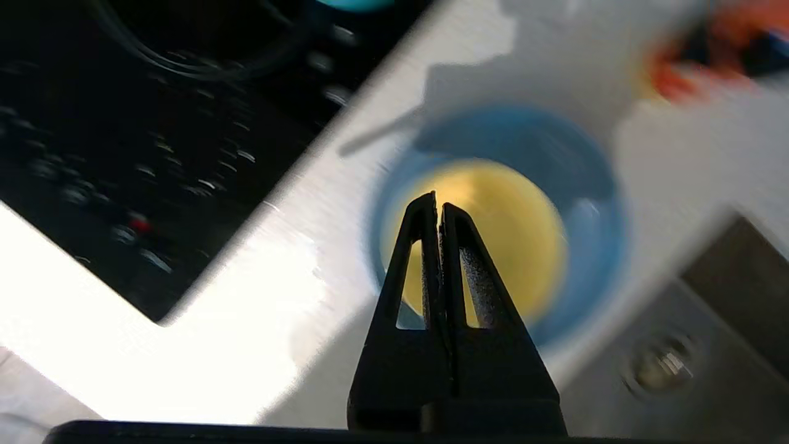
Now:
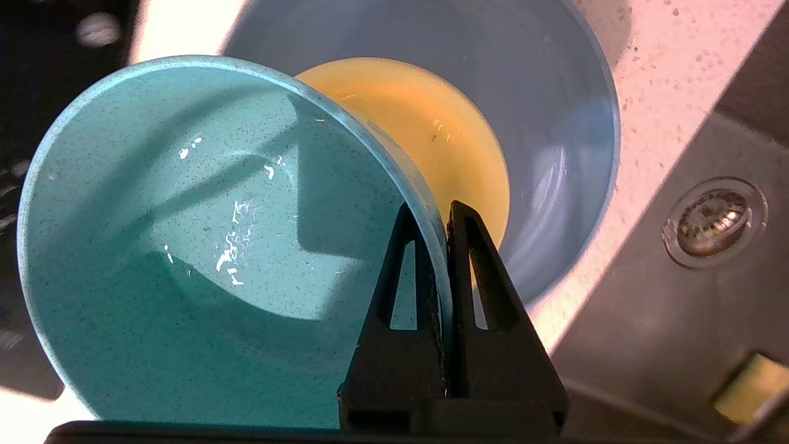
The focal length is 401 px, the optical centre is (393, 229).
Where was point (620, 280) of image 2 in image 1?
[580, 388]
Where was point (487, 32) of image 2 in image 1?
[559, 173]
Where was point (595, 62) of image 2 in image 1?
[615, 210]
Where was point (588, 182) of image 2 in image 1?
[594, 281]
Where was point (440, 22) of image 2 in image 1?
[534, 158]
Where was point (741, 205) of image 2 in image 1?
[680, 351]
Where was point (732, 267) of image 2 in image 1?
[669, 406]
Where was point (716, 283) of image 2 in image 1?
[654, 415]
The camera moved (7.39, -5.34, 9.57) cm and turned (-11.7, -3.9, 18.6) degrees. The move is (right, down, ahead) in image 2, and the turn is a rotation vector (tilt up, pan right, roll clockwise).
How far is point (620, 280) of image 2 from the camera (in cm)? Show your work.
In image 1: (580, 388)
Lens distortion: small
Corrected for the turn = (580, 388) rotated by (11.7, 3.9, -18.6) degrees = (633, 234)
Shift in y = 234 − 280 = -46 px
Pixels from centre = 234 − 229 = 5 px
Depth = (focal length × move down − pixels from centre × move ahead) ÷ shift = (401 × (-5.34) − 5 × 9.57) ÷ (-46) = (-2141.34 − 47.85) ÷ (-46) = -2189.19 ÷ (-46) = 47.6 cm
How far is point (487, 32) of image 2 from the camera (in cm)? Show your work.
In image 1: (559, 173)
Lens distortion: small
Corrected for the turn = (559, 173) rotated by (11.7, 3.9, -18.6) degrees = (560, 23)
Shift in x = 560 − 487 = 73 px
Pixels from centre = 560 − 393 = 167 px
Depth = (focal length × move right − pixels from centre × move ahead) ÷ shift = (401 × 7.39 − 167 × 9.57) ÷ 73 = (2963.39 − 1598.19) ÷ 73 = 1365.2 ÷ 73 = 18.7 cm
